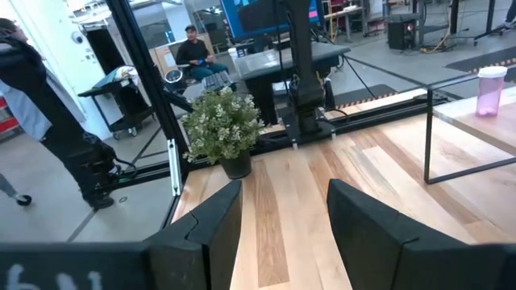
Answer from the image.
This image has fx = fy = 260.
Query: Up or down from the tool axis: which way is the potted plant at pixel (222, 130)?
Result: down
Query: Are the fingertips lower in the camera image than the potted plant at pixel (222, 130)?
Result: yes
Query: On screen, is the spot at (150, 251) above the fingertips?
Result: no
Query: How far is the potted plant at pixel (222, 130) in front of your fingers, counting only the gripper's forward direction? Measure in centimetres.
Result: about 41.7 centimetres
